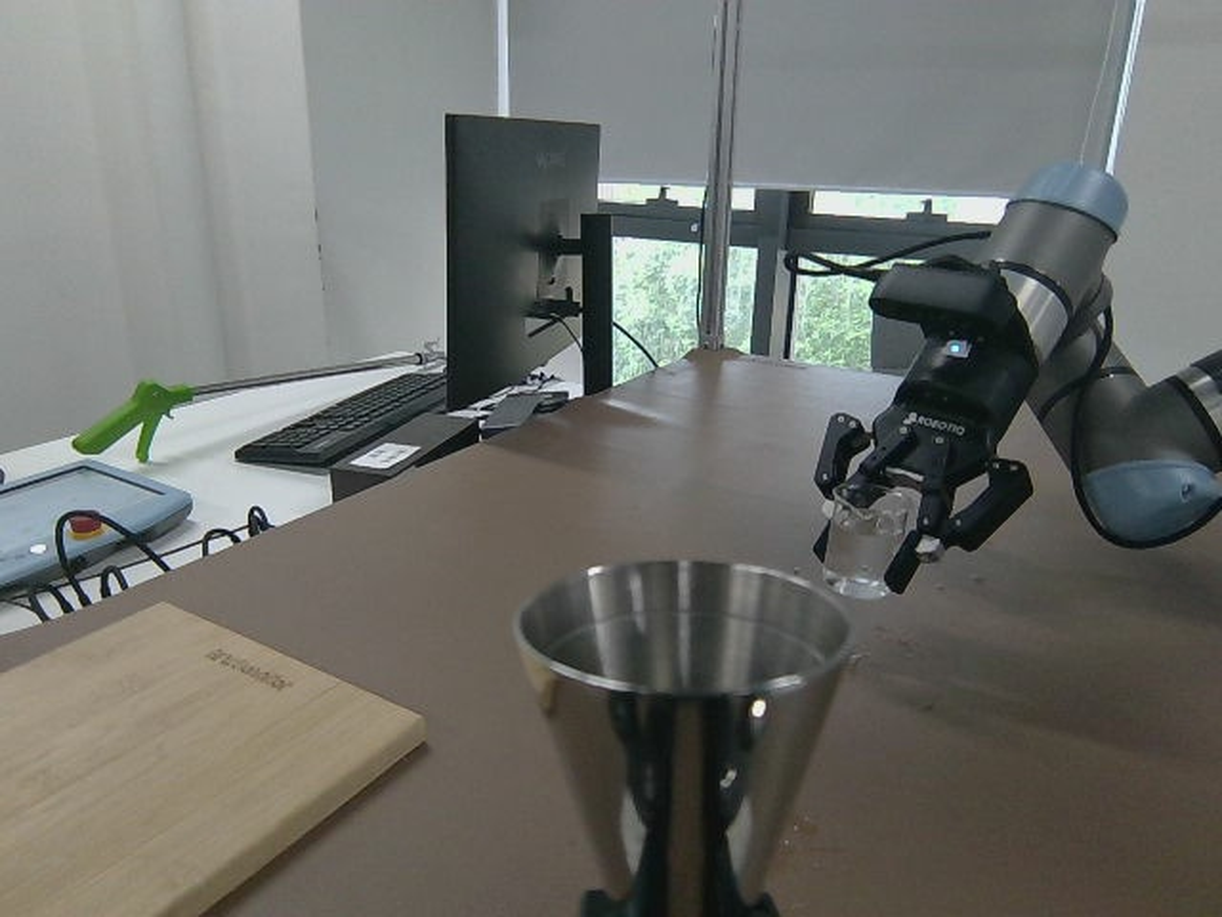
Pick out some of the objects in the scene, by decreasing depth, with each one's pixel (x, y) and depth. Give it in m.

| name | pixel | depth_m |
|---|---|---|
| black keyboard | [337, 430] | 1.254 |
| green grabber tool | [149, 402] | 1.154 |
| black computer monitor | [529, 272] | 1.137 |
| black box | [426, 438] | 1.120 |
| wooden cutting board | [155, 761] | 0.454 |

